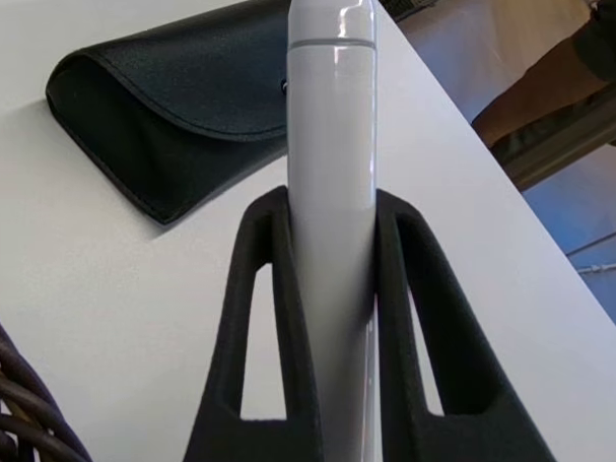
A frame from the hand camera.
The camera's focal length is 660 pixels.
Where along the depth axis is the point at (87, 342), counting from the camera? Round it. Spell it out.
Twenty-three centimetres
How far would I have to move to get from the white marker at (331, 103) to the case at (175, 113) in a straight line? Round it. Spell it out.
Fifteen centimetres
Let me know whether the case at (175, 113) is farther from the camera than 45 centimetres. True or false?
False
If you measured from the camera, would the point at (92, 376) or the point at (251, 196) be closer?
The point at (92, 376)
